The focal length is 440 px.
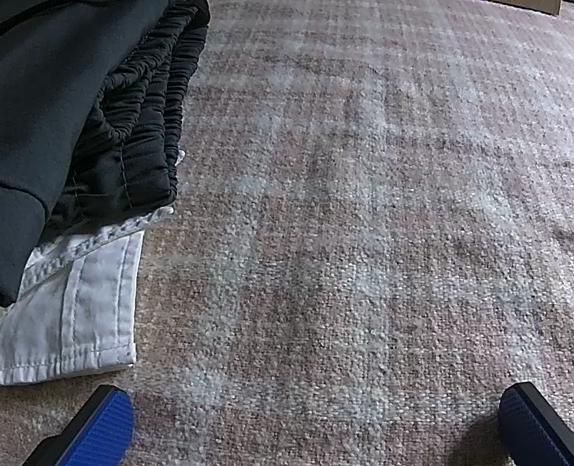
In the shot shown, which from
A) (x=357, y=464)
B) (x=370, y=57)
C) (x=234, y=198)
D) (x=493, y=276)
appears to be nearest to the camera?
(x=357, y=464)

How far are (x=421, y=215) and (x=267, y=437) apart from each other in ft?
0.329

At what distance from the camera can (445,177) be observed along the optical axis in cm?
17.8

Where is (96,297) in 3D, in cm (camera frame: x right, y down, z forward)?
(-6.4, 2.1, 13.6)

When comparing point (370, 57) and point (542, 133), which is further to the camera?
point (370, 57)

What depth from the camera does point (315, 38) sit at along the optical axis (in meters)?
0.269

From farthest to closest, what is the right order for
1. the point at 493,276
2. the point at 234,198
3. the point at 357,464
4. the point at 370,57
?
1. the point at 370,57
2. the point at 234,198
3. the point at 493,276
4. the point at 357,464

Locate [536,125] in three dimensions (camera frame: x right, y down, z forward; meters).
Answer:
(0.131, -0.059, 0.202)

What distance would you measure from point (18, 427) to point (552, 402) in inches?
6.71

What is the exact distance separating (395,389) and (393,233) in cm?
6.0

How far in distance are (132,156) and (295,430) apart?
115mm

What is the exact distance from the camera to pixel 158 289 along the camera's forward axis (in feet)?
0.497

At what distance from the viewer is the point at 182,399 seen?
12.3cm

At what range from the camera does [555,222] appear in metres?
0.159

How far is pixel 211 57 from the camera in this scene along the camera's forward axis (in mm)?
259

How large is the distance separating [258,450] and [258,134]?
5.56 inches

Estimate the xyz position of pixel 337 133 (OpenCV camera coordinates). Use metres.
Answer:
(0.023, -0.047, 0.201)

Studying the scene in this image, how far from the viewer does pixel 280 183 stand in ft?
0.598

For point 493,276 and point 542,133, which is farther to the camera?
point 542,133

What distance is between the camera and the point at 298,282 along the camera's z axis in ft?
0.490

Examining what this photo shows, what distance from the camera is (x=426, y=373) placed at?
0.124 meters

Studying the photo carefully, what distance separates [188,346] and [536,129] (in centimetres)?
19.7

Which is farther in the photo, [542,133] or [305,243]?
[542,133]
